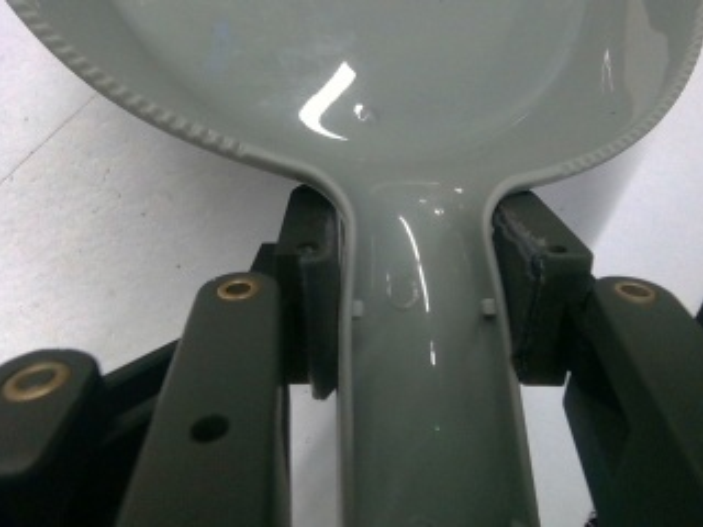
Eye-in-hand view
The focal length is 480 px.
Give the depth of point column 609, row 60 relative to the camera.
Roughly 0.122 m.
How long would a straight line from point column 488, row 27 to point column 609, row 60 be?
Somewhere around 0.033 m.
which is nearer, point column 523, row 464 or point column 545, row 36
I'd say point column 523, row 464.
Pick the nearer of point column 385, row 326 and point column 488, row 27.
Point column 385, row 326 is in front.
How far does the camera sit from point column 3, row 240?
0.146 m, roughly.
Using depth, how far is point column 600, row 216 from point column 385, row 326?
0.105 m
